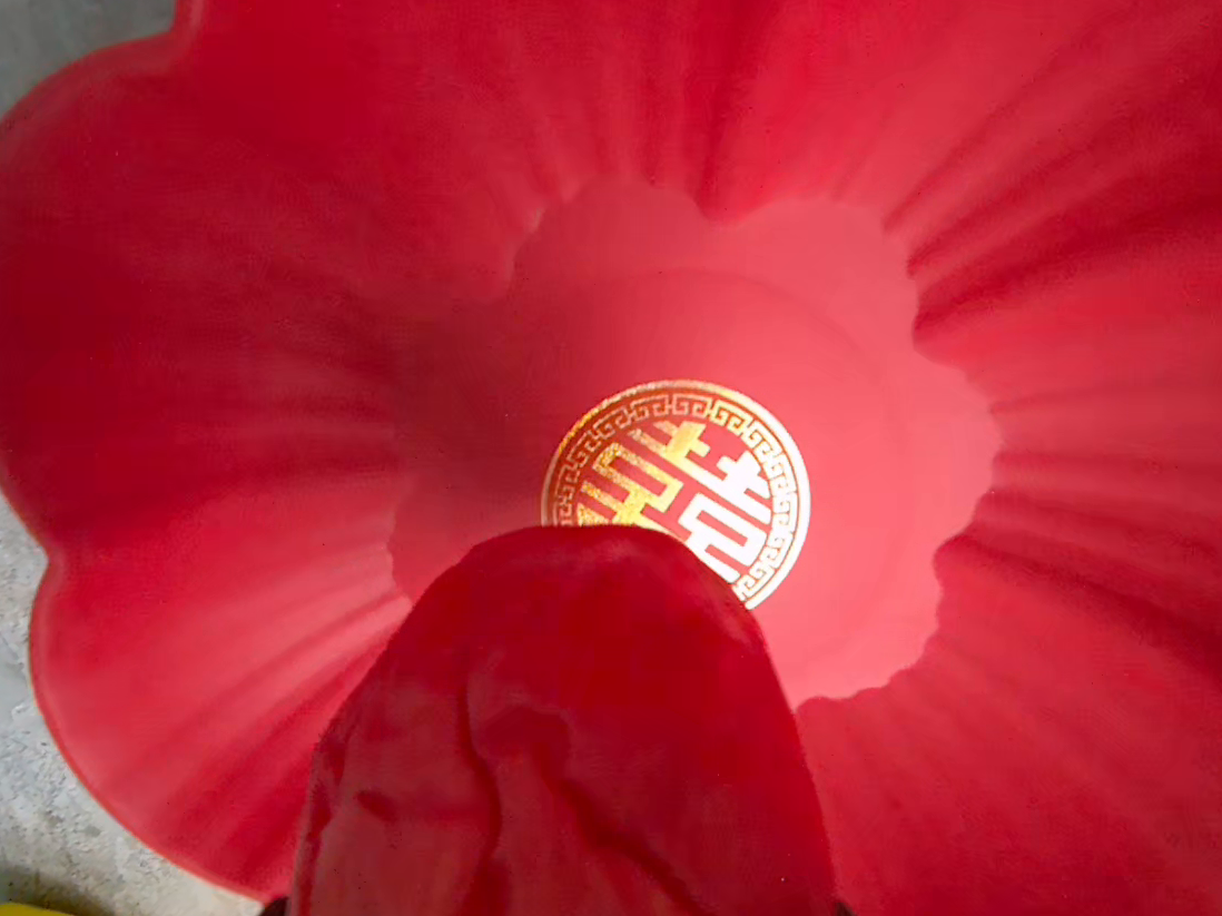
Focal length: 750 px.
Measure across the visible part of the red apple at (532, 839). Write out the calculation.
True size ≈ 5.6 cm
Edges: (301, 839), (827, 839)
Apparent size = 827 − 301 = 526 px
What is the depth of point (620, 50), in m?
0.120
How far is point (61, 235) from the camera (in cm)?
11.4
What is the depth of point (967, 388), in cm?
15.2
